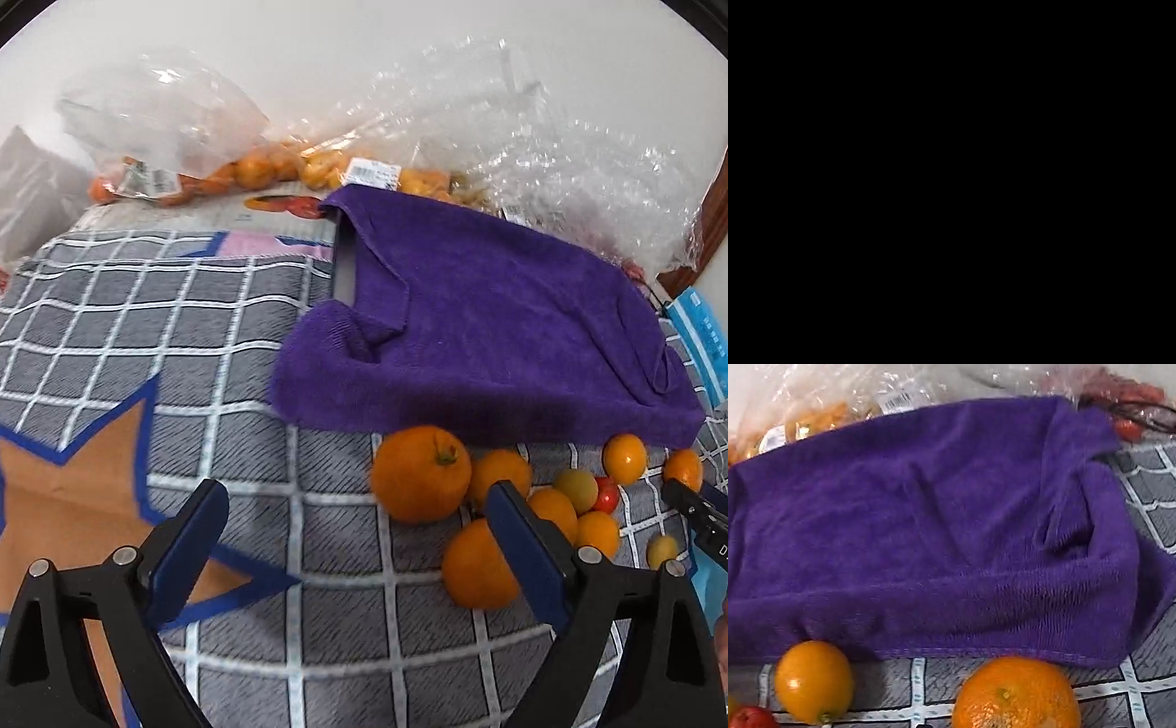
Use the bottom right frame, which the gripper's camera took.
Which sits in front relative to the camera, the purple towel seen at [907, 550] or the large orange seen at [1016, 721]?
The large orange is in front.
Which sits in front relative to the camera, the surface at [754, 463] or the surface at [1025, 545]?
The surface at [1025, 545] is in front.
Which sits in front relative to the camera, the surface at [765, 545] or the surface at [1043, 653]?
The surface at [1043, 653] is in front.
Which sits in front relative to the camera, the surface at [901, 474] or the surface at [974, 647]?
The surface at [974, 647] is in front.
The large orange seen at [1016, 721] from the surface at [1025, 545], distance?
Somewhere around 4.1 in.
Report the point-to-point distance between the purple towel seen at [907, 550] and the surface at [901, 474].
They're about 3.1 in apart.
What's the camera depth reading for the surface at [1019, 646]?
I'd estimate 5.3 in.
